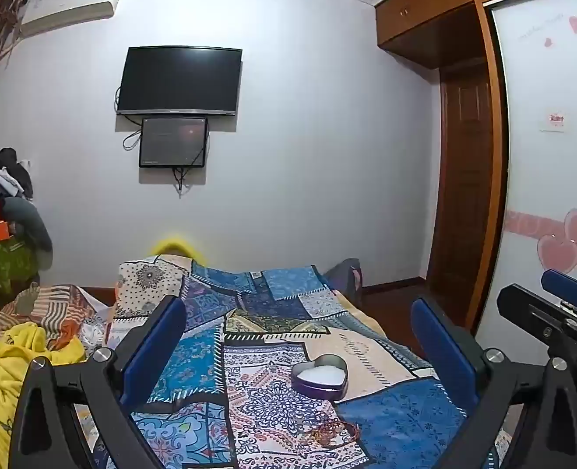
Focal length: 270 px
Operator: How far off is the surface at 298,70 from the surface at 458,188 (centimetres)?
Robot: 153
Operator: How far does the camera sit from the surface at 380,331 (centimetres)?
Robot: 76
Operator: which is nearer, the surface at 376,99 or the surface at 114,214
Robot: surface at 114,214
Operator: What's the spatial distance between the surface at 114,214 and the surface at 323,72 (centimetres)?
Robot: 165
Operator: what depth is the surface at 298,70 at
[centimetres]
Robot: 154
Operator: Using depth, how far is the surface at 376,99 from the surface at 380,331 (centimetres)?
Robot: 171
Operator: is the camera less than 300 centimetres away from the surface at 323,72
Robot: yep
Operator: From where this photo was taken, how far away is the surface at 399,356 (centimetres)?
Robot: 49
